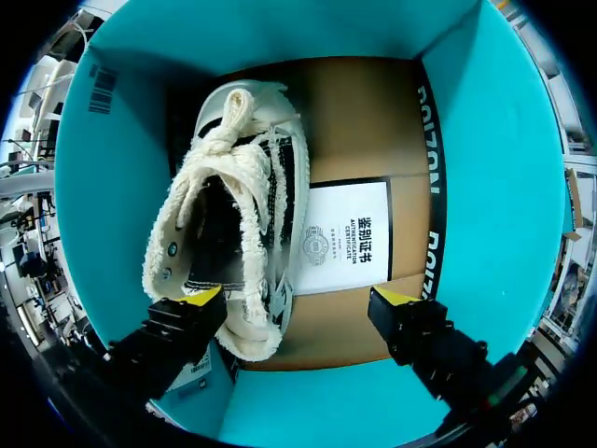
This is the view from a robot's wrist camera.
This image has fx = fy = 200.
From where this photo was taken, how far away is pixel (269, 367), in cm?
22.6

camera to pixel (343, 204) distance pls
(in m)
0.185

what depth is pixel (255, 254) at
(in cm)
9.4

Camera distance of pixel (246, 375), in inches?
8.5

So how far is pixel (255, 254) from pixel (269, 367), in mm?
237

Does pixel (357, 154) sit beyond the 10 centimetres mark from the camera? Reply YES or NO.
YES

